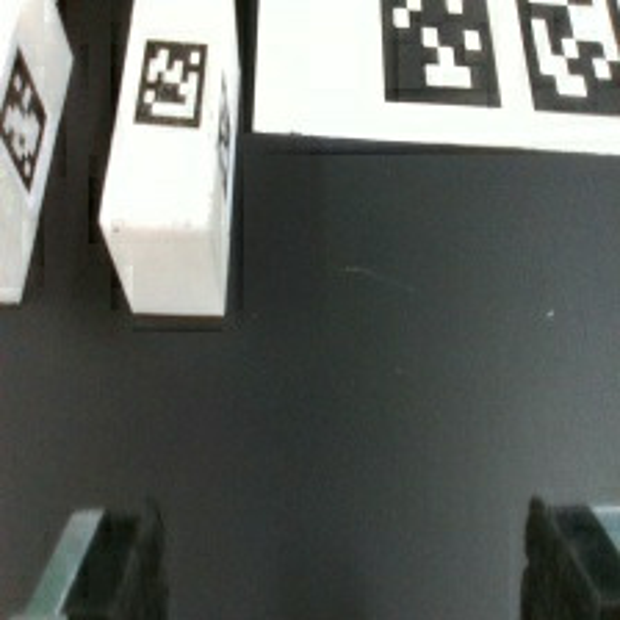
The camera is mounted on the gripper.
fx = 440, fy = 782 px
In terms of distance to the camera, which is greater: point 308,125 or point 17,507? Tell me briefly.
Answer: Looks like point 308,125.
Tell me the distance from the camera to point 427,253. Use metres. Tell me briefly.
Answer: About 0.159 meters.
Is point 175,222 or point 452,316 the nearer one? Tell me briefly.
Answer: Point 175,222 is nearer.
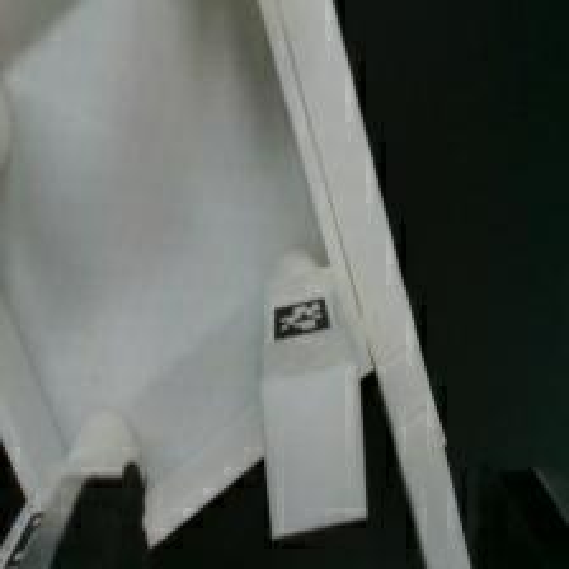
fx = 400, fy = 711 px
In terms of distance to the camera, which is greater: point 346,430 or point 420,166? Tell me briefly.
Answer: Looks like point 420,166.
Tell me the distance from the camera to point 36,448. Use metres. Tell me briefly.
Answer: About 0.195 meters.
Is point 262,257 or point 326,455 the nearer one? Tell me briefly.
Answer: Point 326,455 is nearer.
